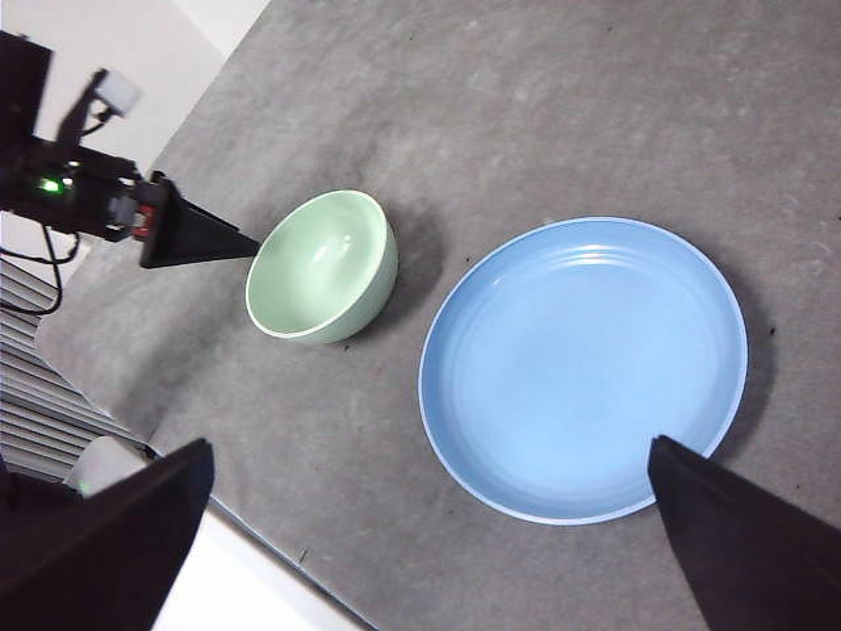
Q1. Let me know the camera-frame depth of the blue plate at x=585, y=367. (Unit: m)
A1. 0.371 meters

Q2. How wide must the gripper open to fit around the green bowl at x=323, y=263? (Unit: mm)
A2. 134 millimeters

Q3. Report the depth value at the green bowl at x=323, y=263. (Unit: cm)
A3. 53.7 centimeters

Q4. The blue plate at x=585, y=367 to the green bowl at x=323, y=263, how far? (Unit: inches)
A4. 10.5 inches

